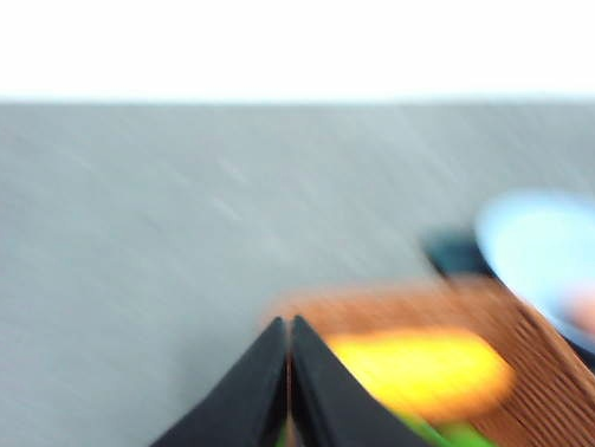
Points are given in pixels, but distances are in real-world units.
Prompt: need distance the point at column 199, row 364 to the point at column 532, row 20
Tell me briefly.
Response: Looks like 73.1 cm.

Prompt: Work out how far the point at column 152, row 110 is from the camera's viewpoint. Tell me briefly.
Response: It's about 73.0 cm away.

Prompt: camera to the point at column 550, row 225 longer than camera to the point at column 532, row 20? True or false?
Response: False

